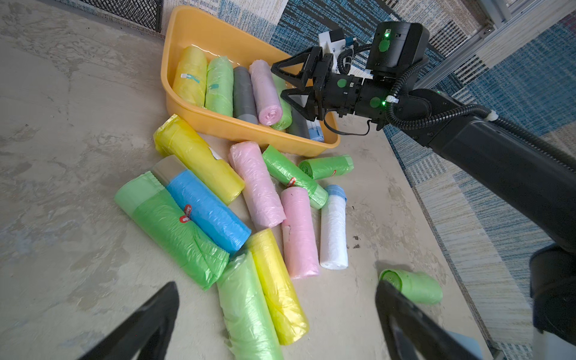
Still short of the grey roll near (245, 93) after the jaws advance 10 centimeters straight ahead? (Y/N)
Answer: Y
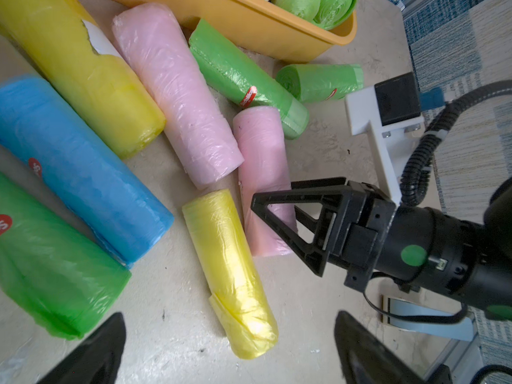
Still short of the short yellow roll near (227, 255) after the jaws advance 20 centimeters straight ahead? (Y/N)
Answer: N
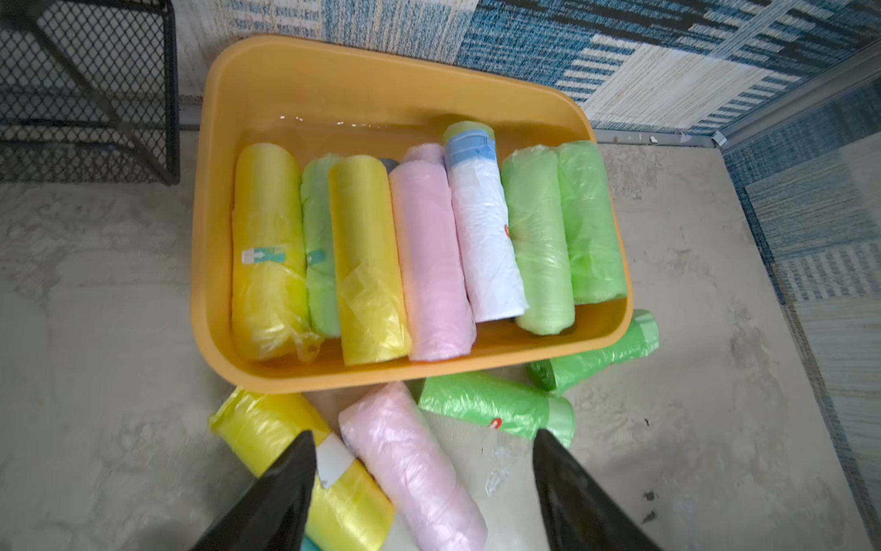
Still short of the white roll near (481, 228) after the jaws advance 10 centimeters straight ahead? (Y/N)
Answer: Y
